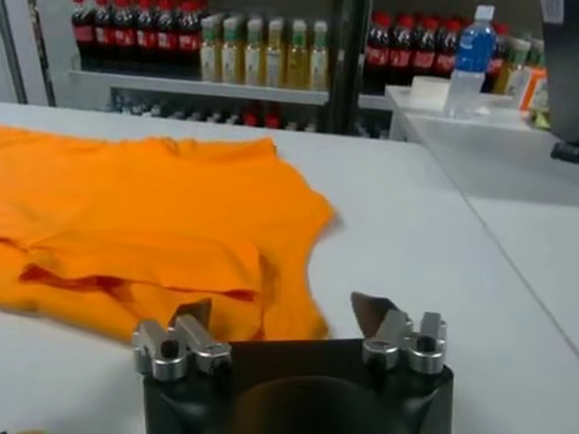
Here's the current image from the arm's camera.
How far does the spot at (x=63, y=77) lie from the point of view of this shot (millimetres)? 1313 millimetres
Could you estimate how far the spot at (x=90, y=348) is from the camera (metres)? 0.221 metres
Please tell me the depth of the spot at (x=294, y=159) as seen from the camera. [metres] 0.515 metres
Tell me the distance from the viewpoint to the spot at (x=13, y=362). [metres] 0.208 metres
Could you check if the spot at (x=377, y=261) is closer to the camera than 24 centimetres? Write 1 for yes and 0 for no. 0
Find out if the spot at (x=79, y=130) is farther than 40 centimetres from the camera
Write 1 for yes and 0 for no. 1
